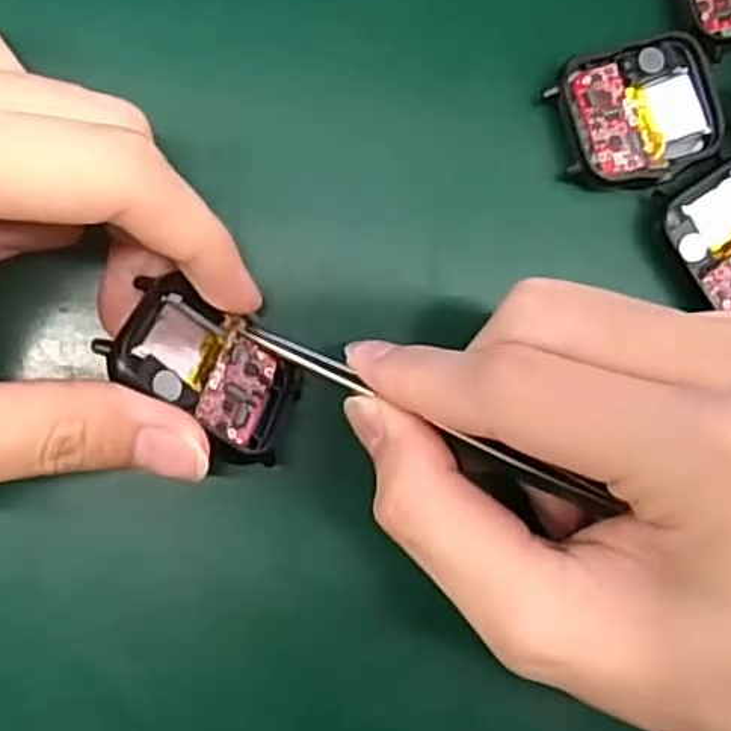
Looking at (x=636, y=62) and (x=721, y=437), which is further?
(x=636, y=62)

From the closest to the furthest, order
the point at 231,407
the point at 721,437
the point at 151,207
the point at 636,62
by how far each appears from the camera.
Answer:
the point at 721,437
the point at 151,207
the point at 231,407
the point at 636,62

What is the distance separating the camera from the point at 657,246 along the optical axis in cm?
22.9

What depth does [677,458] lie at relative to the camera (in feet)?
0.492

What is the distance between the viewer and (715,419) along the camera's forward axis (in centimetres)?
14.8

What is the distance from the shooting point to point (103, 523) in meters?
0.222

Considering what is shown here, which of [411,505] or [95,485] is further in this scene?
[95,485]

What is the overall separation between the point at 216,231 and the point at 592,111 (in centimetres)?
11.0

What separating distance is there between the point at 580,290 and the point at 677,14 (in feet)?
0.368

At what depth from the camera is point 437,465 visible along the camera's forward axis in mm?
187

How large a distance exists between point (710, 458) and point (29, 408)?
0.428ft

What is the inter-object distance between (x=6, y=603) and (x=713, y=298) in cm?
20.1

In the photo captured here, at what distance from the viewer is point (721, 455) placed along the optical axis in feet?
0.480

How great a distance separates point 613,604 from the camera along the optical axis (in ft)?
0.552

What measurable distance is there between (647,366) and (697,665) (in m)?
0.060

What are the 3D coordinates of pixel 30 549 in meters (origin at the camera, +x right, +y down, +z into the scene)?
(-0.083, 0.045, 0.215)

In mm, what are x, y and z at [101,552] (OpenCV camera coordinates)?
(-67, 48, 221)

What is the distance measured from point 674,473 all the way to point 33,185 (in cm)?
13.0

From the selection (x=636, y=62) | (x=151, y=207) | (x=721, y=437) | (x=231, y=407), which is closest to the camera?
(x=721, y=437)

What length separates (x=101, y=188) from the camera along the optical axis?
167mm

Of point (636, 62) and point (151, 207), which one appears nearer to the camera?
point (151, 207)

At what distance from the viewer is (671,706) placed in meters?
0.174

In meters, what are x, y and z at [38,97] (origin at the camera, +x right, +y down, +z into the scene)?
(-0.069, -0.057, 0.180)
